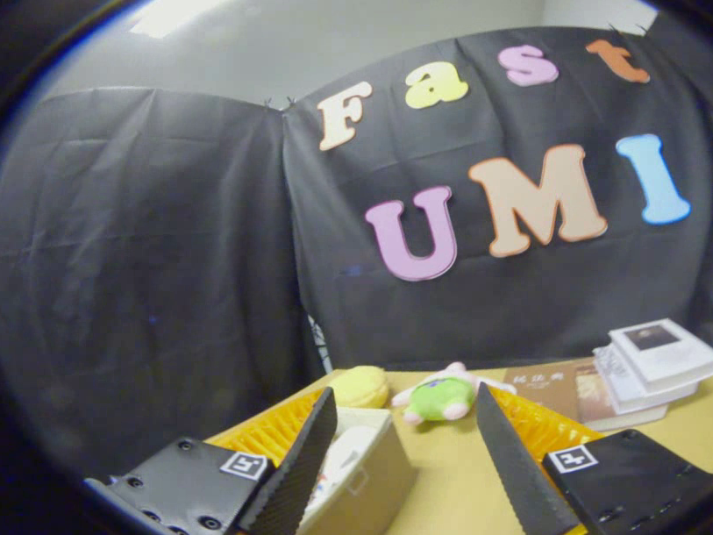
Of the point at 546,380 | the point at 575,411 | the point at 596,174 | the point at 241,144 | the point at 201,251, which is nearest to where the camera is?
the point at 575,411

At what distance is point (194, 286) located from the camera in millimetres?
784

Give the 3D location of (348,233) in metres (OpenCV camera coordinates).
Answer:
(-0.032, -0.143, 1.062)

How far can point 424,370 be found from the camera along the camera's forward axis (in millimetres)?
920

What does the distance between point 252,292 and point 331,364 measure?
0.470m

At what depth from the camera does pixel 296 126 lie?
115.6 cm

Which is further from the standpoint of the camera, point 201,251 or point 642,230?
point 201,251

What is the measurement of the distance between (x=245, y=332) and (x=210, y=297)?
0.583 ft

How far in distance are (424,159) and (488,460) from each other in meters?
0.945

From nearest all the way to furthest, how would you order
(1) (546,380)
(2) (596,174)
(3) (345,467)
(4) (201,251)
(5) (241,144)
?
(3) (345,467) < (1) (546,380) < (2) (596,174) < (4) (201,251) < (5) (241,144)

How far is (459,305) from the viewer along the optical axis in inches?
33.53

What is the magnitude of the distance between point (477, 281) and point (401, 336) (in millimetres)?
345

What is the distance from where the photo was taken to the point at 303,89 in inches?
43.81

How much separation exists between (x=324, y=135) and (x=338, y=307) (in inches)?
31.91

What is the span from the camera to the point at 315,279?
44.03 inches

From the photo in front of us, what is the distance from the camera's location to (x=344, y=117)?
1029mm

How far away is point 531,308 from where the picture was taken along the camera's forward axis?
72.5 cm

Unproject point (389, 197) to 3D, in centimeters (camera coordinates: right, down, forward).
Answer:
(10.8, -27.5, 95.9)

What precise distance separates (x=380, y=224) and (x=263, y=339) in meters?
0.613

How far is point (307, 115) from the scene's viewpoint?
1.150m

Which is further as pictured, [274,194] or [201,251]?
[274,194]

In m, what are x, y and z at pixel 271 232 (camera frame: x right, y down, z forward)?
(-0.331, -0.153, 1.073)

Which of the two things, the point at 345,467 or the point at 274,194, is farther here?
the point at 274,194
